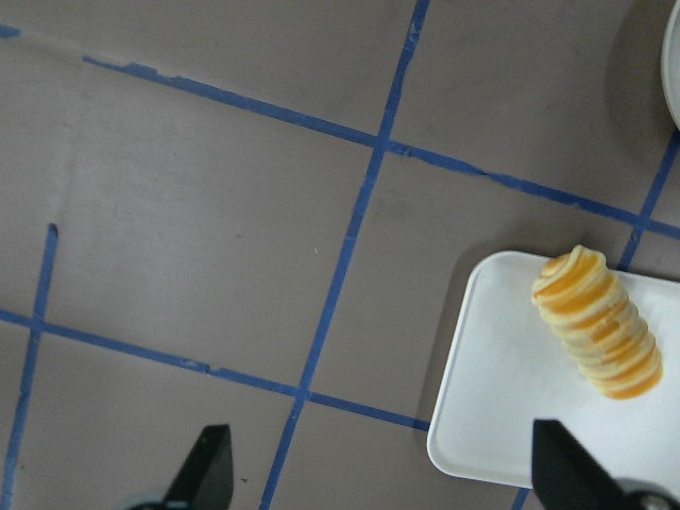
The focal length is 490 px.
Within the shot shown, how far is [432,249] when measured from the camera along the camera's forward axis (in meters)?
0.430

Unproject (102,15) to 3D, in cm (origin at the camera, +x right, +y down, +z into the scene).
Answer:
(-18.8, -18.8, 38.5)

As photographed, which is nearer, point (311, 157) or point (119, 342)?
point (311, 157)

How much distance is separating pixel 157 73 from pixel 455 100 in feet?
0.789

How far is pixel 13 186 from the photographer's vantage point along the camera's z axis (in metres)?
0.412

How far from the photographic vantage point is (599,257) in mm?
393

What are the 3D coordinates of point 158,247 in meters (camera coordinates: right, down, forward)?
(-0.158, -0.007, 0.426)

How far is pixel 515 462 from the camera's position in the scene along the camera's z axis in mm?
473

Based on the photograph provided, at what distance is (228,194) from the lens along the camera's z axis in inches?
16.41

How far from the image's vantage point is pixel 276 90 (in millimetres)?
400

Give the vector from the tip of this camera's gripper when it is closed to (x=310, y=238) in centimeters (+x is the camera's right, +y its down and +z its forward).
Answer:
(-3.9, -7.2, 26.6)

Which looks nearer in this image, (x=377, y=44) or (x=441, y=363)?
(x=377, y=44)

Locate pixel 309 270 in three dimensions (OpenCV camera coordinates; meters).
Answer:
(-0.028, 0.013, 0.432)

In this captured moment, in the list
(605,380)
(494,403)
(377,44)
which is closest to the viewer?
(377,44)

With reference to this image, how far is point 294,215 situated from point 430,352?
17.5 cm

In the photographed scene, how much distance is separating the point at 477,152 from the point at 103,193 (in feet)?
1.034

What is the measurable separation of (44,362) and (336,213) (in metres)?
0.299

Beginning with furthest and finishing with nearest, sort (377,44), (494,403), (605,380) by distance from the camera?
(494,403)
(605,380)
(377,44)

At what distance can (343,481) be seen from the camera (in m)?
0.477

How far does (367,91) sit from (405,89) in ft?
0.102

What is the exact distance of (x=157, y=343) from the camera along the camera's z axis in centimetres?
44.5

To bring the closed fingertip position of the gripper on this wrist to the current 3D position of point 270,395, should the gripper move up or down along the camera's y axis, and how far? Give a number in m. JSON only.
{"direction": "down", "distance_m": 0.072}

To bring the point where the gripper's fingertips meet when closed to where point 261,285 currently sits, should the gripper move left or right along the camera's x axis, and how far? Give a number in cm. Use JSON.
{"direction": "left", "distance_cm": 8.2}

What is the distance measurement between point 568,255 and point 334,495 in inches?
12.31

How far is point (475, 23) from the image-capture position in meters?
0.391

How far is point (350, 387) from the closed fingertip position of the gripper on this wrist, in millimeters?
303
